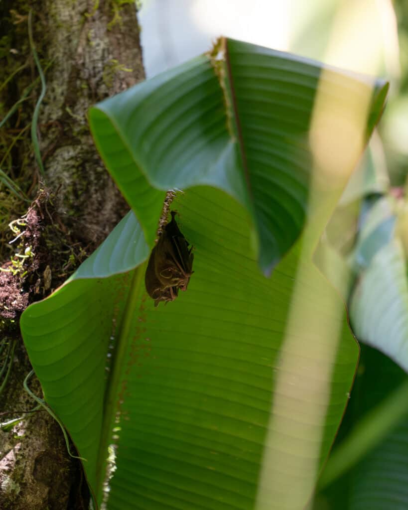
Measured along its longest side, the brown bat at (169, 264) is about 2.6 inches.
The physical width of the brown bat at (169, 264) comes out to 1.2 inches.
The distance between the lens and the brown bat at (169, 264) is 20.7 inches.
